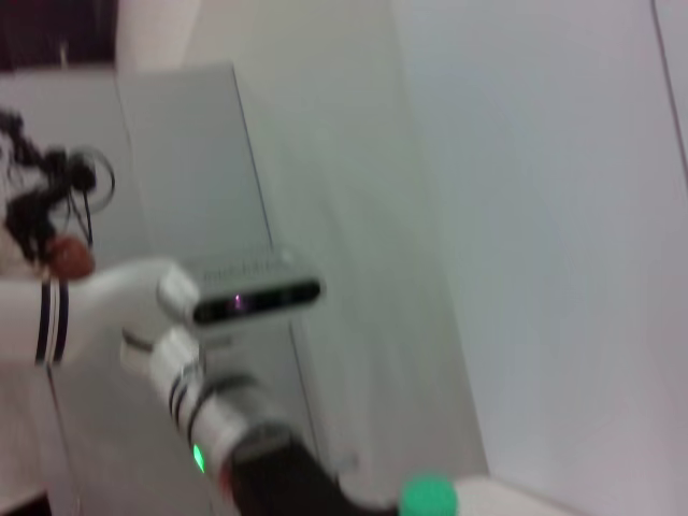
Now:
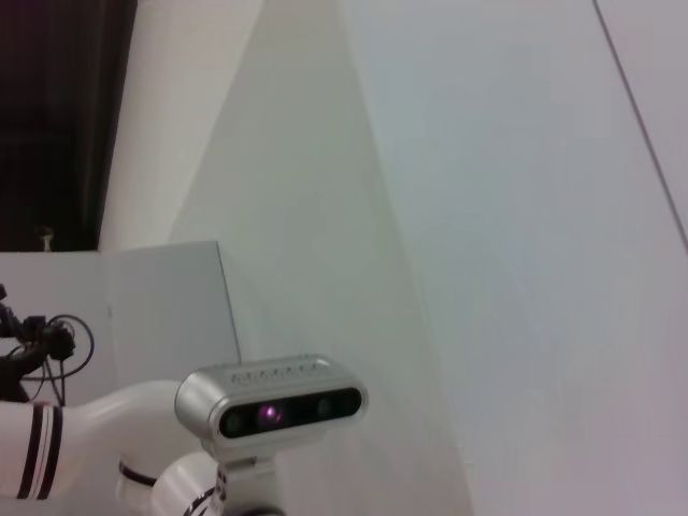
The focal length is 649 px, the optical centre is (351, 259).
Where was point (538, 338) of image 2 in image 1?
[531, 203]
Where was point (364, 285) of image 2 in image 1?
[376, 127]
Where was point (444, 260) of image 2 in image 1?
[449, 117]
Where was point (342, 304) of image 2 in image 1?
[354, 144]
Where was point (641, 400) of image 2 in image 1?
[618, 271]
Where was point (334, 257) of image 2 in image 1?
[347, 95]
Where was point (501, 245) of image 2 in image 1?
[504, 107]
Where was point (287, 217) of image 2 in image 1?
[300, 47]
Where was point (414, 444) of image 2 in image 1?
[417, 282]
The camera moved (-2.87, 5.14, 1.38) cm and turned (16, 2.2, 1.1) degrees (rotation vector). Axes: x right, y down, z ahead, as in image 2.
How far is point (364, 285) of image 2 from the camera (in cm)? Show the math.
Same point in image 1: (376, 127)
Lens distortion: small
With the camera's turn undone = (376, 127) rotated by (-16, -2.2, -1.1) degrees = (350, 310)
Parallax in y = 310 − 285 = 25 px
Pixels from centre = 310 − 259 = 51 px
Depth = (focal length × move down − pixels from centre × move ahead) / parallax = (649 × 5.14 − 51 × 1.38) / 25 = (3335.86 − 70.38) / 25 = 3265.48 / 25 = 130.6 cm
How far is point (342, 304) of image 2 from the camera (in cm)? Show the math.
Same point in image 1: (354, 144)
Lens distortion: small
With the camera's turn undone = (354, 144) rotated by (-16, -2.2, -1.1) degrees = (329, 327)
Parallax in y = 327 − 304 = 23 px
Pixels from centre = 327 − 259 = 68 px
Depth = (focal length × move down − pixels from centre × move ahead) / parallax = (649 × 5.14 − 68 × 1.38) / 23 = (3335.86 − 93.84) / 23 = 3242.02 / 23 = 141.0 cm
